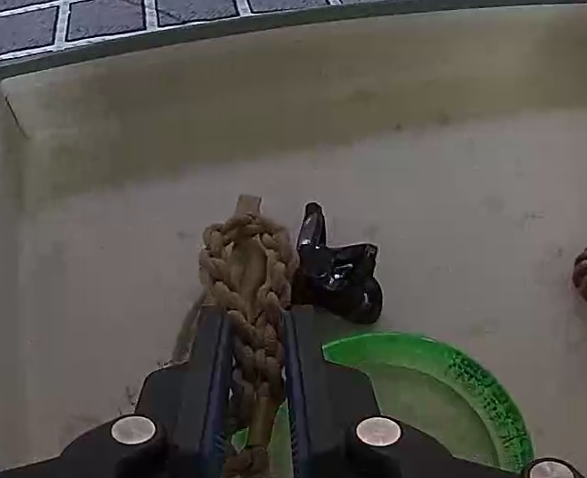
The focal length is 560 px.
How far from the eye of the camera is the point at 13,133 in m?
0.170

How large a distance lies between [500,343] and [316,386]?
8.5 centimetres

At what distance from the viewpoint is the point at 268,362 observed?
0.129 m

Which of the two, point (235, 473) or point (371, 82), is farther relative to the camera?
point (371, 82)

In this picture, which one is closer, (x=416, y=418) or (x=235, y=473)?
(x=235, y=473)

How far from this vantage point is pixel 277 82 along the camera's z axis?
190 millimetres

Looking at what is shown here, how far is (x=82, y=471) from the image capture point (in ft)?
0.216

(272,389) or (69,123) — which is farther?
(69,123)

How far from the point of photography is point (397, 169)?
0.613 feet

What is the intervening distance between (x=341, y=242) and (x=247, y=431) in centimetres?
6.9

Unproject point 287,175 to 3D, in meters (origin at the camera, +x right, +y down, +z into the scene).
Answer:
(-0.002, -0.021, 0.183)

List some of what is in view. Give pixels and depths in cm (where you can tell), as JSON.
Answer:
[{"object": "green bangle", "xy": [446, 376]}, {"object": "braided brown rope bracelet", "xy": [246, 277]}, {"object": "cream tray", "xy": [437, 122], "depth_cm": 19.9}]

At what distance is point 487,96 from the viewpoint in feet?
0.680

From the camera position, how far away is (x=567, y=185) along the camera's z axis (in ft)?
0.614

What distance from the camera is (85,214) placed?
0.563 feet

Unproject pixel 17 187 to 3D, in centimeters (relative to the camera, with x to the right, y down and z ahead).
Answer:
(-9.2, -1.6, 17.0)

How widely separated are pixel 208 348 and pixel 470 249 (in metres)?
0.101

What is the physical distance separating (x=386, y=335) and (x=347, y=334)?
1.8 centimetres
